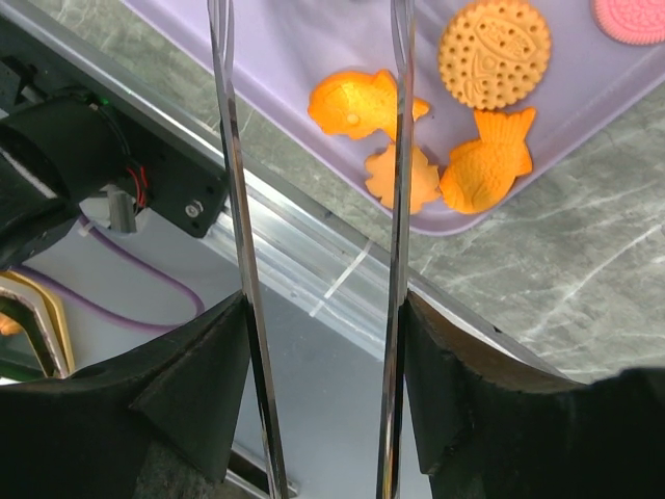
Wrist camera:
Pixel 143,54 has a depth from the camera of 252 mm.
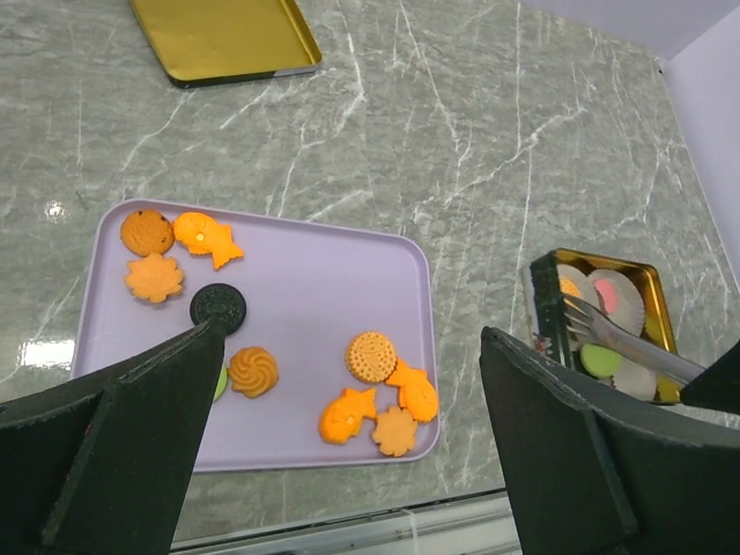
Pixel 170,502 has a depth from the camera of 111 mm.
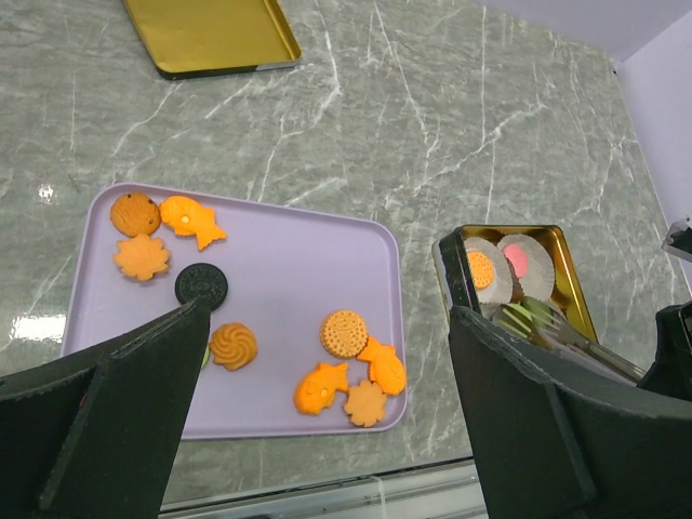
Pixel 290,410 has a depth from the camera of 385 mm.
